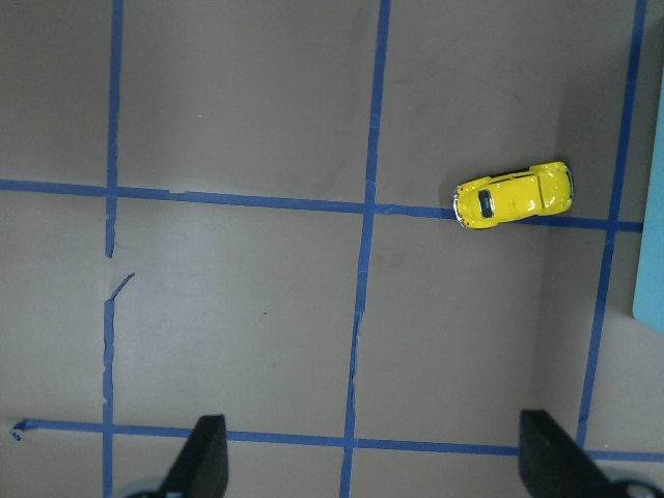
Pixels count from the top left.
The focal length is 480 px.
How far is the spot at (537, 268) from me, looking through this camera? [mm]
Approx. 474 millimetres
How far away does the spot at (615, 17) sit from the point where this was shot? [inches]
Approx. 17.5 inches
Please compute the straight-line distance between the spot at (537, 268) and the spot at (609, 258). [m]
Approx. 0.071 metres
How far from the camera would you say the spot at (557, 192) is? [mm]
Approx. 439 millimetres
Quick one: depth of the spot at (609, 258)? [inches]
Approx. 18.6 inches
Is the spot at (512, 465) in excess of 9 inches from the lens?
Yes
